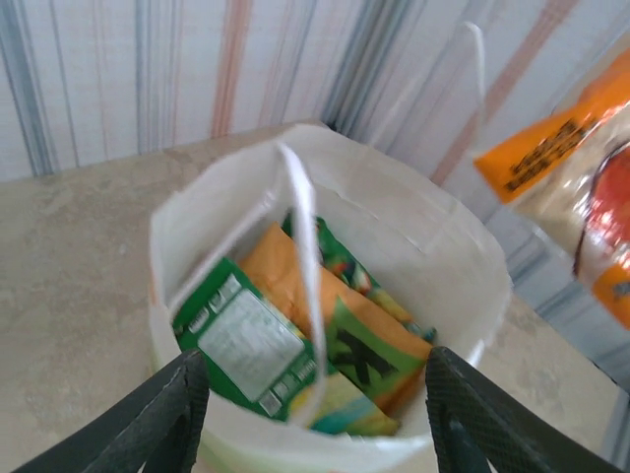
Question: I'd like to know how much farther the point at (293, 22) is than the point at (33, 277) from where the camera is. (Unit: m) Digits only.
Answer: 0.194

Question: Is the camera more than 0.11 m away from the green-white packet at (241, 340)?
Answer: yes

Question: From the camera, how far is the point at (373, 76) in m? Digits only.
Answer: 0.757

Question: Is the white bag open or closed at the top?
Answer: The white bag is open at the top.

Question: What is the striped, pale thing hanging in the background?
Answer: A striped curtain or fabric

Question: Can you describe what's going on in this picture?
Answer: A white bag with handles stands on a beige surface, holding several colourful packets in green and orange. Another shiny packet with orange edges is partly visible at the right, and striped fabric hangs behind. Two dark gripper fingers reach in from the bottom of the view.

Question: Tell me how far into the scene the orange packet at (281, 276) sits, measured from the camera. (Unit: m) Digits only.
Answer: 0.292

